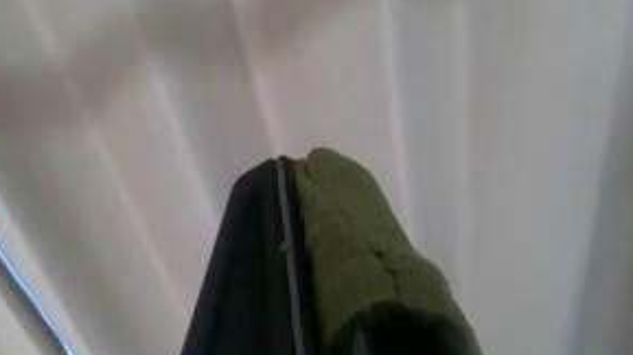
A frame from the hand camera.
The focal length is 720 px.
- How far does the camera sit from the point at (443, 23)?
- approximately 64.3 cm
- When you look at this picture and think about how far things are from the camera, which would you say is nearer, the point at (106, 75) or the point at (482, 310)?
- the point at (106, 75)
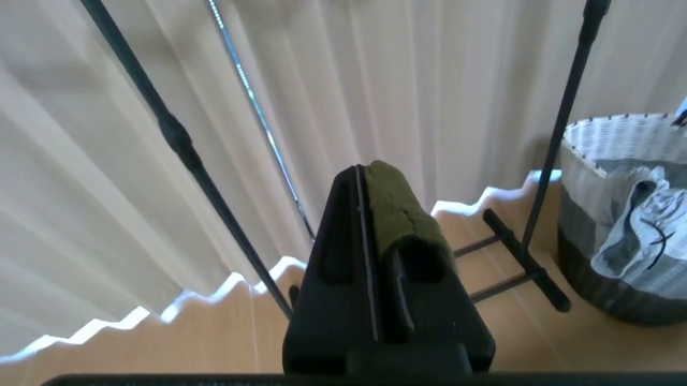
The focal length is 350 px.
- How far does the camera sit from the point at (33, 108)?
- approximately 68.2 cm
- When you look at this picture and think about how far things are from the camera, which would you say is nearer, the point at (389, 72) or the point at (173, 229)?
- the point at (389, 72)
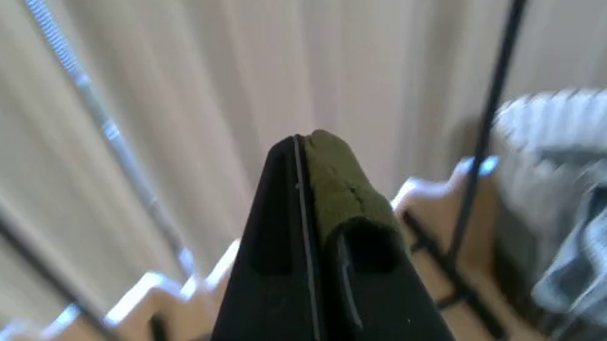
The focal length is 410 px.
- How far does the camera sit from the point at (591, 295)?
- approximately 67.3 cm
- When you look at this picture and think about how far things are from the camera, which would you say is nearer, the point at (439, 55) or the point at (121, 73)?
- the point at (121, 73)
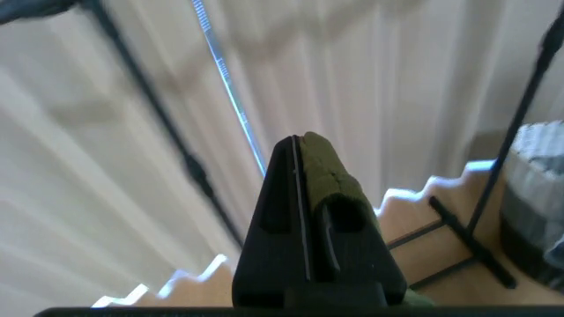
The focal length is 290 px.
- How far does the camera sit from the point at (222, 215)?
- approximately 58.5 cm
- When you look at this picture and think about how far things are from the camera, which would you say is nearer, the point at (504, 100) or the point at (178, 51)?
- the point at (178, 51)
